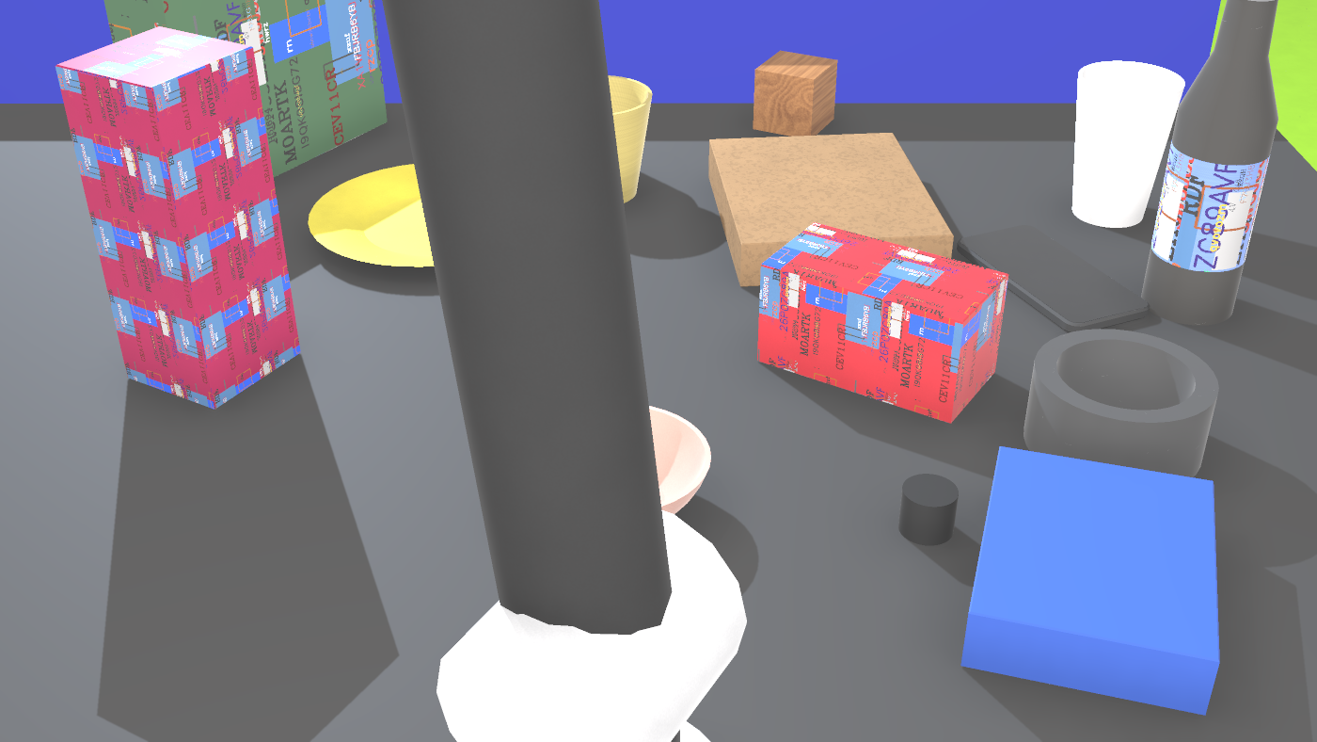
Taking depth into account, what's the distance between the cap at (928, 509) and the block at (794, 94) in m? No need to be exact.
Approximately 0.56 m.
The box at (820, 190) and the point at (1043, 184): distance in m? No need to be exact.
Approximately 0.21 m.
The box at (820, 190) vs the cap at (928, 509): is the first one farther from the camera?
Yes.
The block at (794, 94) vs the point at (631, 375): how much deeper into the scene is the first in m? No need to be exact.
Approximately 0.75 m.
